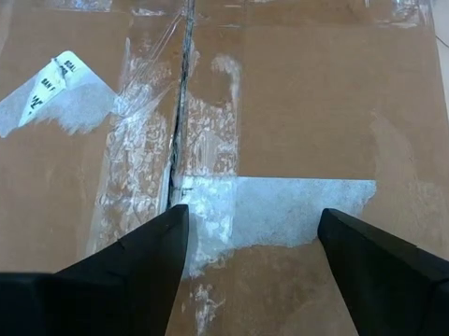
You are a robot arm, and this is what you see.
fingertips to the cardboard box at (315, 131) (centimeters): 5
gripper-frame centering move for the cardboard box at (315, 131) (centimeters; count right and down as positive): [3, -3]
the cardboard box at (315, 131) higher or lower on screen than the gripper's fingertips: higher
